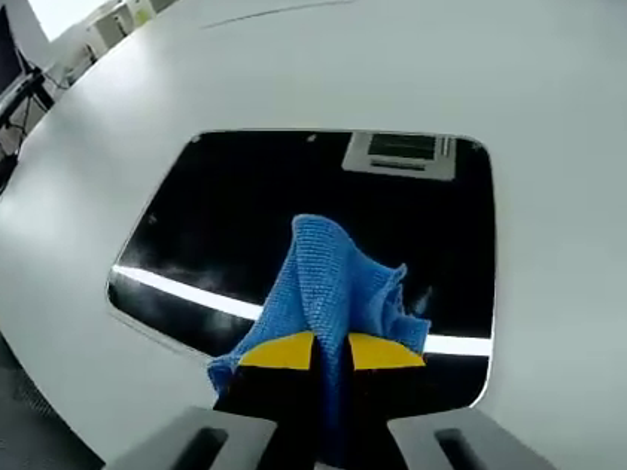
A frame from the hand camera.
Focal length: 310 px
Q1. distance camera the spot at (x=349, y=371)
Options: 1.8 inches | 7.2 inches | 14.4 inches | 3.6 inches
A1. 3.6 inches

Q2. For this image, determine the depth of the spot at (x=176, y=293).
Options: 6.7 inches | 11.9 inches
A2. 6.7 inches

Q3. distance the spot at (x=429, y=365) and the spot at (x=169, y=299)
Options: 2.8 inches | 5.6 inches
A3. 5.6 inches

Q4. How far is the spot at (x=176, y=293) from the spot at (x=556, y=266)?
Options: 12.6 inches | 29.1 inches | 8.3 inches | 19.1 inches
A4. 8.3 inches

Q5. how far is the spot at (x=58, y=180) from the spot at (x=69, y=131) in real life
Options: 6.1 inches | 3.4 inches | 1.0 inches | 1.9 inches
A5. 6.1 inches

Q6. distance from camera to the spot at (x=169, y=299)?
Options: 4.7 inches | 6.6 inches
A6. 6.6 inches

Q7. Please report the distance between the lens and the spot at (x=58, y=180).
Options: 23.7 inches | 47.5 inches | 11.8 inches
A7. 11.8 inches

